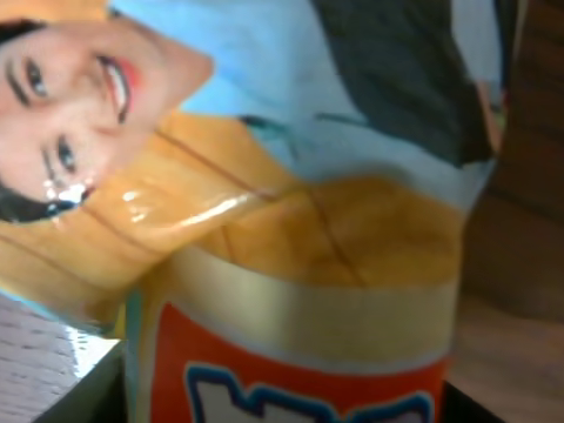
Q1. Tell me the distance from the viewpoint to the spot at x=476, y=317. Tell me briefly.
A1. Approximately 10.4 cm.

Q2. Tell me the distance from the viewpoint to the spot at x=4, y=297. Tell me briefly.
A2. Approximately 9.5 cm.

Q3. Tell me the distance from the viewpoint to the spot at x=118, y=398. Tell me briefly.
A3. Approximately 5.9 cm.

